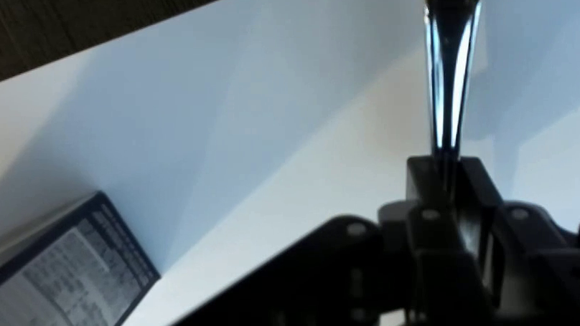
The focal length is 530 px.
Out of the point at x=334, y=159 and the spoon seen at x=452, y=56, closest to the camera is the spoon seen at x=452, y=56.
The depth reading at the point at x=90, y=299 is 19cm.
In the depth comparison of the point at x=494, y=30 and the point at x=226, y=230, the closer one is the point at x=494, y=30.
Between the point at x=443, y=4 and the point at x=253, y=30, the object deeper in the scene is the point at x=253, y=30.
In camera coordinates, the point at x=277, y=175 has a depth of 20cm.
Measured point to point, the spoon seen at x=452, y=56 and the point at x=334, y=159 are 6cm apart.
